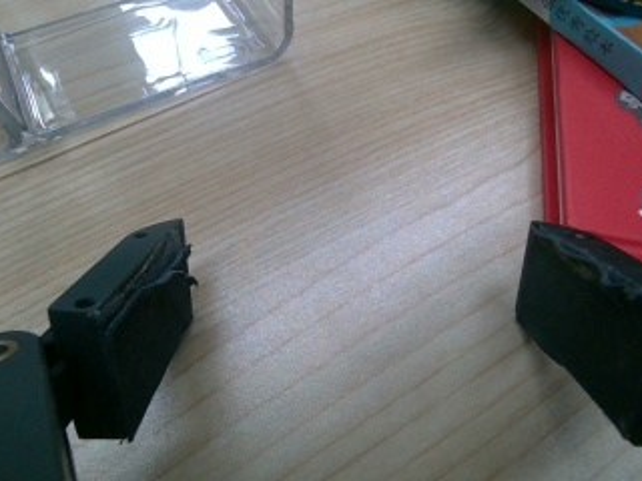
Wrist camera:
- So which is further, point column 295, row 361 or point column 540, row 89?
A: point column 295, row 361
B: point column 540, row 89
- B
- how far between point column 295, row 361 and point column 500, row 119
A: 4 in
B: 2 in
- A
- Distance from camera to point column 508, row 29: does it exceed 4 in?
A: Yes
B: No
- A
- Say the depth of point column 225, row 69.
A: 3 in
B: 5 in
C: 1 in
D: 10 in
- B
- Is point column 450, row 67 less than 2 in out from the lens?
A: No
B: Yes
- A
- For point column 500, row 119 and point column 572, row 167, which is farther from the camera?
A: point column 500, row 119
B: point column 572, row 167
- A
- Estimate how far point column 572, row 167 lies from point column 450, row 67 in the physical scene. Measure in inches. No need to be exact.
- 2 in.
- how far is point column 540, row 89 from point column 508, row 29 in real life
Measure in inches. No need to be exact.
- 1 in.
